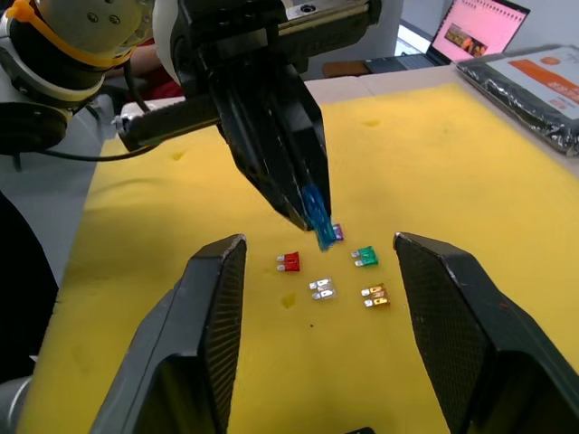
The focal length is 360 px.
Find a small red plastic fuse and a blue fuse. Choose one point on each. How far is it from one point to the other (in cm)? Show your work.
Small red plastic fuse: pixel (290, 259), depth ≈ 30.2 cm
Blue fuse: pixel (320, 221), depth ≈ 10.7 cm
Offset in the image plane ≈ 3.6 cm
Depth offset = 30.2 - 10.7 = 19.5 cm
Distance = √(offset in the image plane² + depth offset²) = √(3.6² + 19.5²) = 19.8 cm
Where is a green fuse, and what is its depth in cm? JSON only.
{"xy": [366, 253], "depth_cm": 30.5}
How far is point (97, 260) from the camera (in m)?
0.315
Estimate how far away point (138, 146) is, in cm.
15.3
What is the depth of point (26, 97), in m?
0.236
